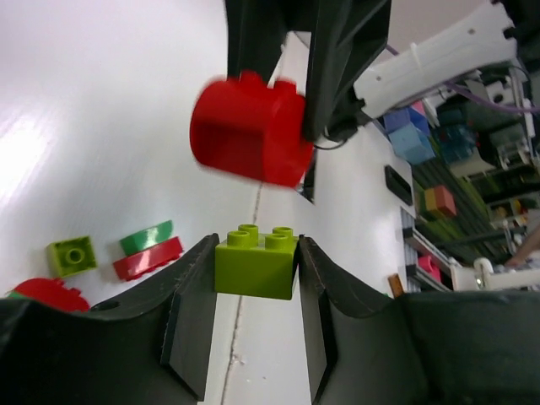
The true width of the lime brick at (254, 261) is 3.0 centimeters.
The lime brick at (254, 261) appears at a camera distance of 12.7 centimeters.
